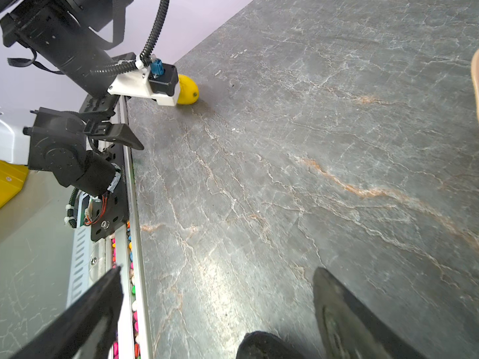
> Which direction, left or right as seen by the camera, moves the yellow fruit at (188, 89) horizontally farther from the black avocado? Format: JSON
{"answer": "left"}
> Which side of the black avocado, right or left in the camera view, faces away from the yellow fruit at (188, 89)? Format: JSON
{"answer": "right"}
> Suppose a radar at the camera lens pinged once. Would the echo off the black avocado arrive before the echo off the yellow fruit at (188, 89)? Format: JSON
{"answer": "yes"}
